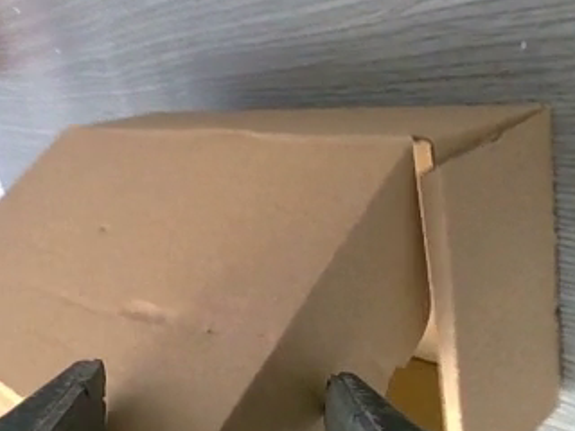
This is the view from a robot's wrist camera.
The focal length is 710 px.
Prompt: Looking at this photo, what's the depth of the small cardboard box at (236, 259) in centimetres? Number only.
Response: 16.0

Prompt: The small cardboard box at (236, 259) sideways from the fingers: how far in centimetres? Number only. Positive means left.
Response: -0.5

